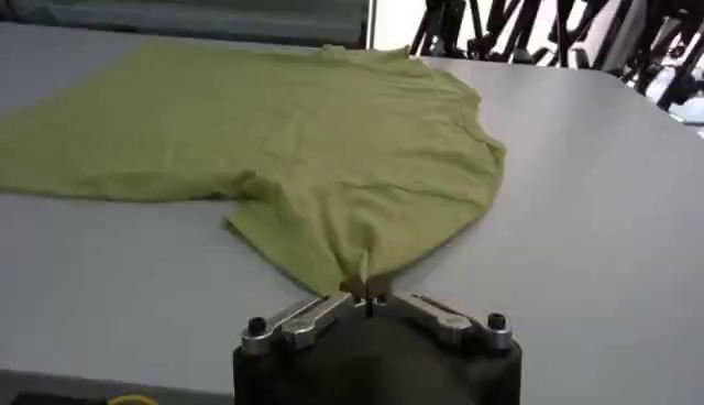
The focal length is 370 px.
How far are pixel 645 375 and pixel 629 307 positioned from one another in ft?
0.160

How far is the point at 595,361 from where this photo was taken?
204mm

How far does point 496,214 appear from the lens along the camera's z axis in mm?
304

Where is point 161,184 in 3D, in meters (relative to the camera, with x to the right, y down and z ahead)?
(-0.160, -0.021, 0.297)

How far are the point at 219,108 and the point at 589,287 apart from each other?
406 mm

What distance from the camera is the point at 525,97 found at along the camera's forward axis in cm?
51.2

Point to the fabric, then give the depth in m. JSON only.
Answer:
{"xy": [331, 143], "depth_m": 0.378}

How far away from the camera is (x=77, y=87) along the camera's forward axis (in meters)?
0.457

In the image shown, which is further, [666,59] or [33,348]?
[666,59]

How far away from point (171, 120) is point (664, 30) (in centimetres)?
146.3

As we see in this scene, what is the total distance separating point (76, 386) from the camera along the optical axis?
0.185 meters

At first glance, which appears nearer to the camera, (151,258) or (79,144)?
(151,258)

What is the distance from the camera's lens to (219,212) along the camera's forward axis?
285 mm

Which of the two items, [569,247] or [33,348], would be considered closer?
[33,348]

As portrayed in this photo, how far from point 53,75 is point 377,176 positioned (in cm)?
47.5

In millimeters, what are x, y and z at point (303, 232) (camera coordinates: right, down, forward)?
(-39, 17, 267)

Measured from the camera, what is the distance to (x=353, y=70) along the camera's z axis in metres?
0.551

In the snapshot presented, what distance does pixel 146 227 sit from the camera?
0.884 ft
